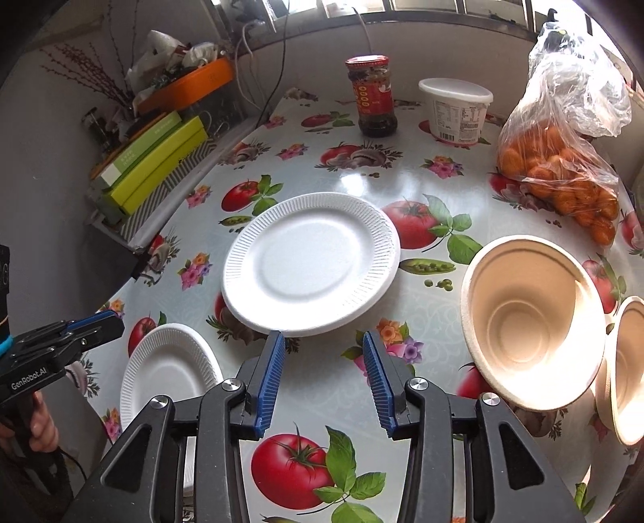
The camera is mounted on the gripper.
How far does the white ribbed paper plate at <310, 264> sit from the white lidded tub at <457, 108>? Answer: About 297 mm, straight-line.
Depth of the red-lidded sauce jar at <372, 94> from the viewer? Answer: 292 mm or so.
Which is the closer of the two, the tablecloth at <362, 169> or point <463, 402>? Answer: The nearer one is point <463, 402>.
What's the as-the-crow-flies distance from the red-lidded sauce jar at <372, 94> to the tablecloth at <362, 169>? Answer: Around 128 mm.
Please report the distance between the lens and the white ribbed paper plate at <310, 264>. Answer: It's about 240 mm away.
